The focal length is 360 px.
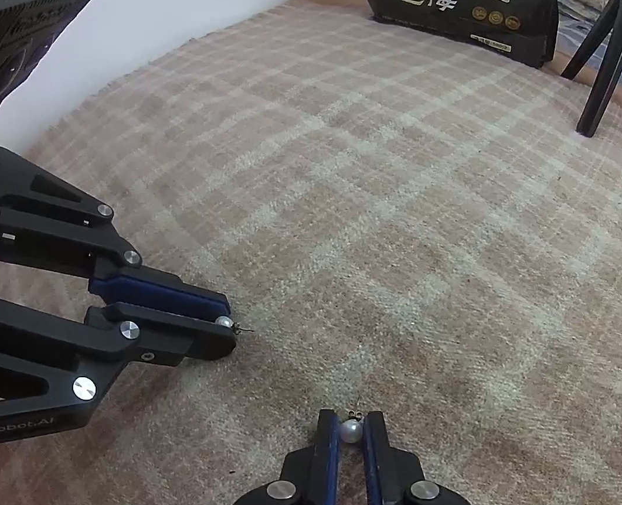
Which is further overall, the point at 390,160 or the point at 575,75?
the point at 575,75

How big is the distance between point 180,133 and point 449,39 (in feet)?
1.019

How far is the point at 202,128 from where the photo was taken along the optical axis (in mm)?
255

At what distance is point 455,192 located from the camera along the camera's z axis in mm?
179

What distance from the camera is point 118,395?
5.31 inches

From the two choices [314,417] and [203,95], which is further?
[203,95]

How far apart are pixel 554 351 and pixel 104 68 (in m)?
0.552

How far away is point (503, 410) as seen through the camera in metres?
0.106

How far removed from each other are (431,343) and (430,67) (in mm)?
269

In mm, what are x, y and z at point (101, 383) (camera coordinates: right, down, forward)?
(-62, 34, 87)

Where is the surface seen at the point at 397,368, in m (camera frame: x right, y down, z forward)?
(0.032, 0.042, 0.124)

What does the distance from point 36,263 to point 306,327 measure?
4.42 inches

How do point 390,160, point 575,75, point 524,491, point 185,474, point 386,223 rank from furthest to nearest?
point 575,75 → point 390,160 → point 386,223 → point 185,474 → point 524,491

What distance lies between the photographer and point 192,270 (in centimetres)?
17.0

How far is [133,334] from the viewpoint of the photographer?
0.347ft

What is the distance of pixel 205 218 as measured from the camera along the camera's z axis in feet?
0.628

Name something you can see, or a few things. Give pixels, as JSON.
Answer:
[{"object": "tripod", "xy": [617, 53]}]

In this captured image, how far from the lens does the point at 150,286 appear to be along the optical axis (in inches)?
4.96
